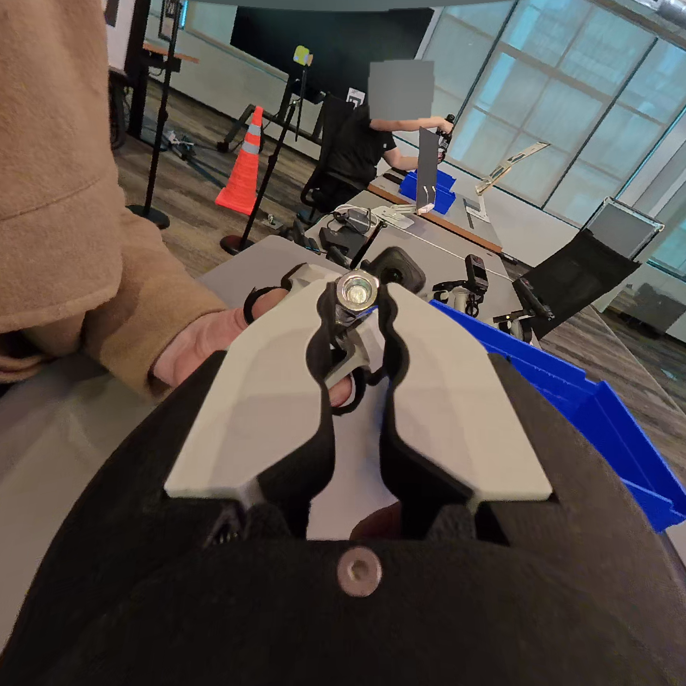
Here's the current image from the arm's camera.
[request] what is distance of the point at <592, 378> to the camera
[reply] 285.1 cm from the camera.
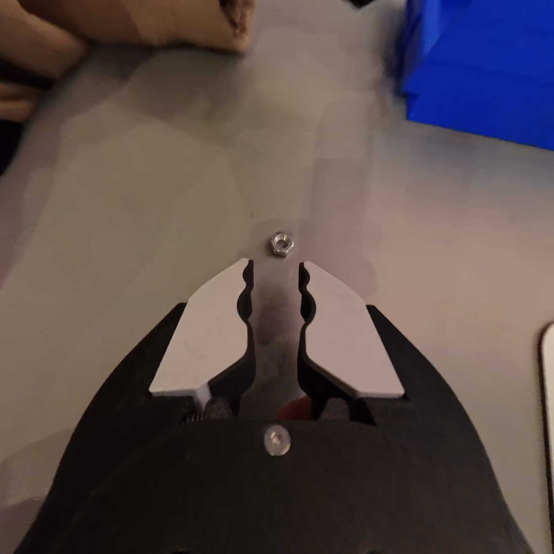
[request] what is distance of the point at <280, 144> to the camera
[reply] 20.6 cm from the camera.
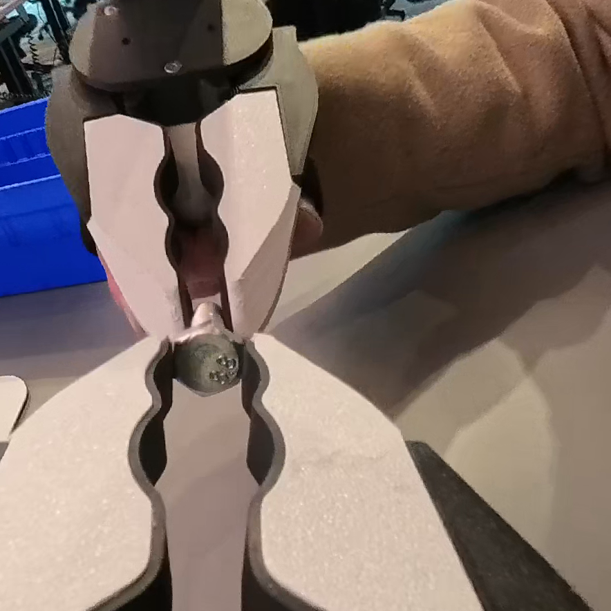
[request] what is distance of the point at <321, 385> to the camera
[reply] 10.9 cm from the camera.
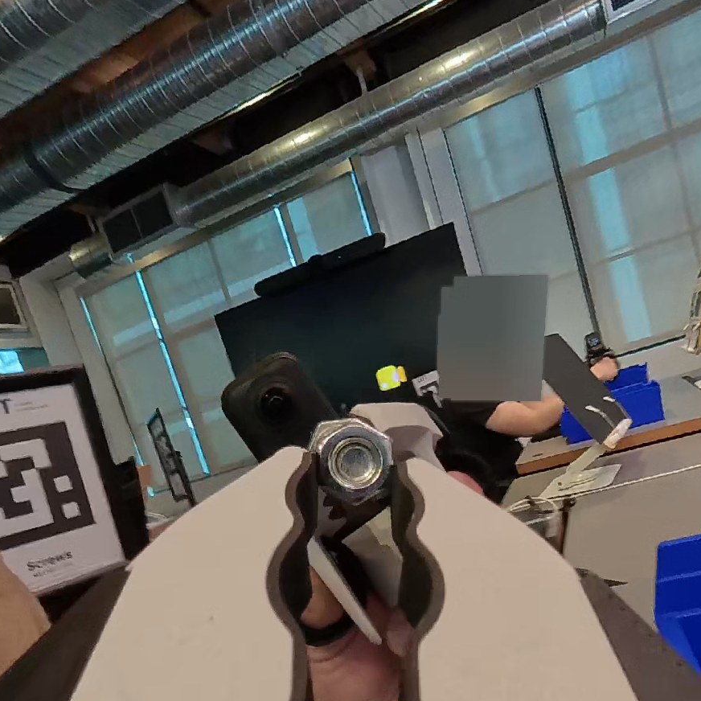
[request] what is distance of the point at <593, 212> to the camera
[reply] 505.6 cm from the camera.
